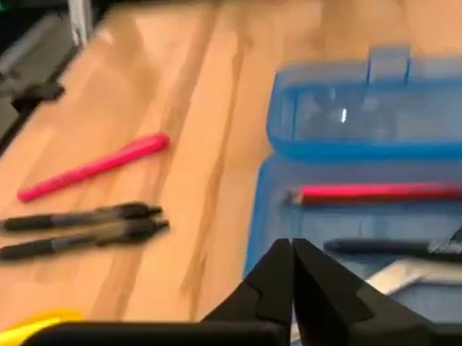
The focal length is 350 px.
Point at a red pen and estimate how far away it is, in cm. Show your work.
Position in the image: (150, 143)
Endpoints: (17, 196), (167, 137)
Size in the image = sqrt((167 - 17)**2 + (196 - 137)**2) = 161 px
Actual size ~ 13.5 cm
Distance = focal length * actual size / size in the image = 350 * 13.5 / 161 = 29.3 cm
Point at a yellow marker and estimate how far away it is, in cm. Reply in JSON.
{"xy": [3, 341], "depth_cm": 20.7}
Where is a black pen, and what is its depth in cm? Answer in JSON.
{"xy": [133, 231], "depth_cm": 25.0}
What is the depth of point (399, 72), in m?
0.328
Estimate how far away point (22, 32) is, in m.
2.340
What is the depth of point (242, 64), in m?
0.388
